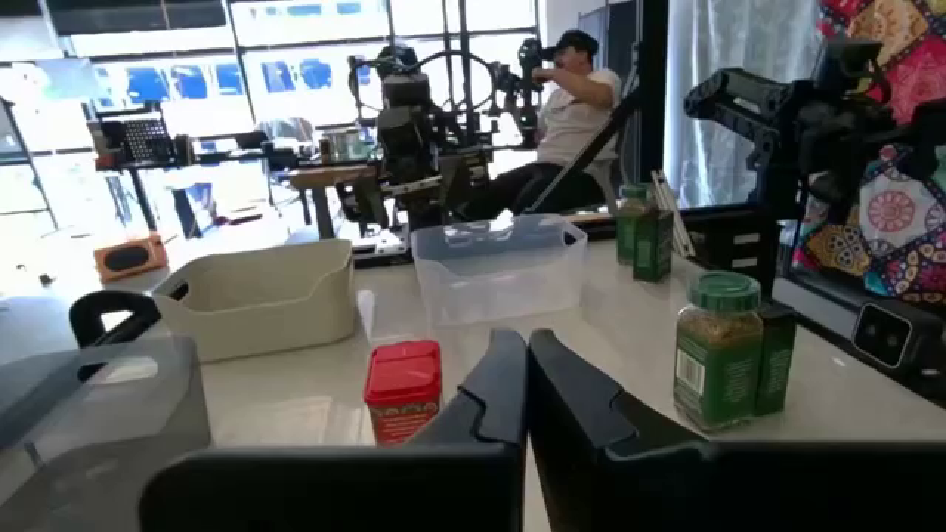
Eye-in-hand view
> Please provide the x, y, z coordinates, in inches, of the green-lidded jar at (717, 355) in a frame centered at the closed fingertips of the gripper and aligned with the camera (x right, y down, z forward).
(5.9, 1.5, 8.2)
